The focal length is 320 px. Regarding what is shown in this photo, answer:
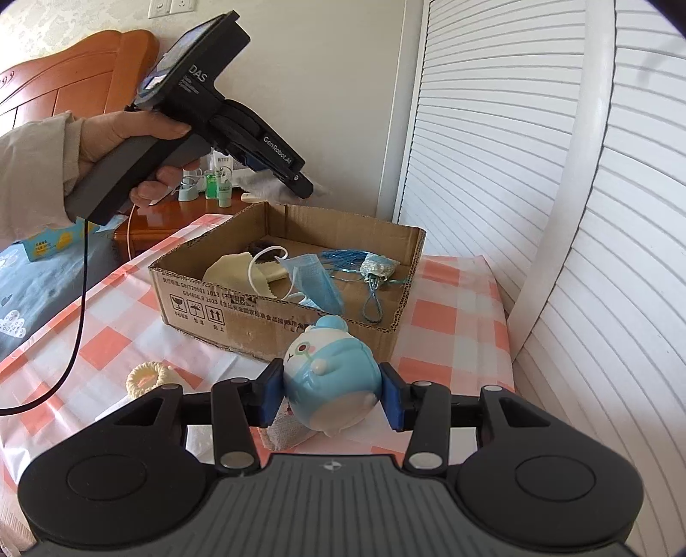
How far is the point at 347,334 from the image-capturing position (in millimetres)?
132

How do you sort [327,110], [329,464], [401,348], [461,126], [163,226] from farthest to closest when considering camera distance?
1. [327,110]
2. [163,226]
3. [461,126]
4. [401,348]
5. [329,464]

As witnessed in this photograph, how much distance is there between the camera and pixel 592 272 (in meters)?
0.249

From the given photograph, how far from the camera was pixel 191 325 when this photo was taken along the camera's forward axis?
31.3cm

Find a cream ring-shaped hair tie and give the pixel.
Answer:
(148, 377)

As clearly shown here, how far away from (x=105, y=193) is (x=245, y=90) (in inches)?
35.17

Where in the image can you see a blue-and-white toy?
[339, 364]

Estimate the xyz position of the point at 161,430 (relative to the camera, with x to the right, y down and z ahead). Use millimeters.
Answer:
(-39, 32, 62)

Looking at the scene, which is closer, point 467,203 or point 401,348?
point 401,348

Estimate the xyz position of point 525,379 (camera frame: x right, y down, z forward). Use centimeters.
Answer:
(25.8, 11.4, 35.7)

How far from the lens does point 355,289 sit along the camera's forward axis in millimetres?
395

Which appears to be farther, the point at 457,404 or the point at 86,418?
the point at 86,418

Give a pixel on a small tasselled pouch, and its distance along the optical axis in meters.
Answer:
(377, 266), 0.397 meters

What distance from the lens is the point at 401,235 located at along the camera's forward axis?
0.445 metres

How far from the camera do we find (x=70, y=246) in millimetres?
619

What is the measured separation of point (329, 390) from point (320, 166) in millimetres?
1024

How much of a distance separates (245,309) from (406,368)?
16.6cm

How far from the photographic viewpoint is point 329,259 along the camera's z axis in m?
0.458

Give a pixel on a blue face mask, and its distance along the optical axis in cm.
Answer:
[317,279], 27.1 cm

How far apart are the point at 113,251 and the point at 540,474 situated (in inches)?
35.21

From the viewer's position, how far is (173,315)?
12.46 inches

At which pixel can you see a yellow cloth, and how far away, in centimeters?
(232, 266), 36.0 centimeters
